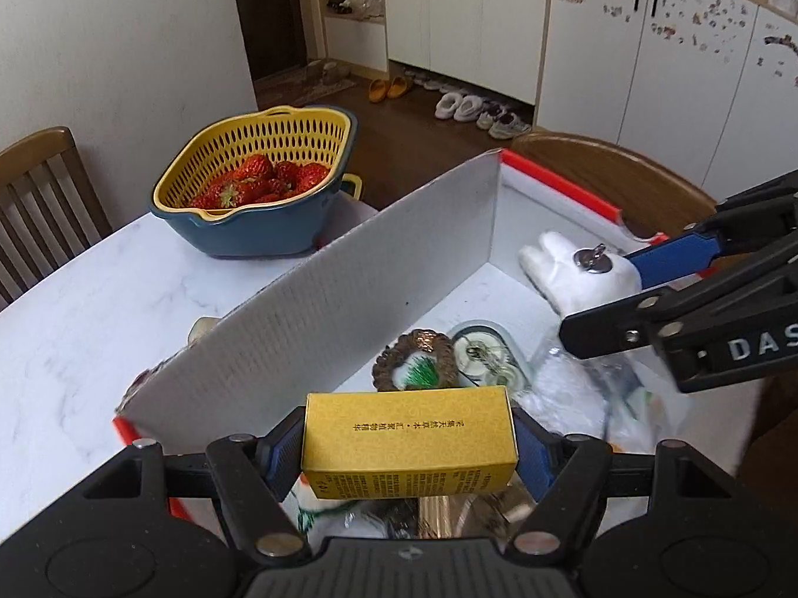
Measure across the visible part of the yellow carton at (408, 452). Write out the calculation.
True size ~ 3.7 cm
Edges: (406, 391), (411, 498)
Size in the image = sqrt((411 - 406)**2 + (498 - 391)**2) = 107 px
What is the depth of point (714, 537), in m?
0.05
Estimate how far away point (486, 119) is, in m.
1.95
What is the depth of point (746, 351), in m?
0.09
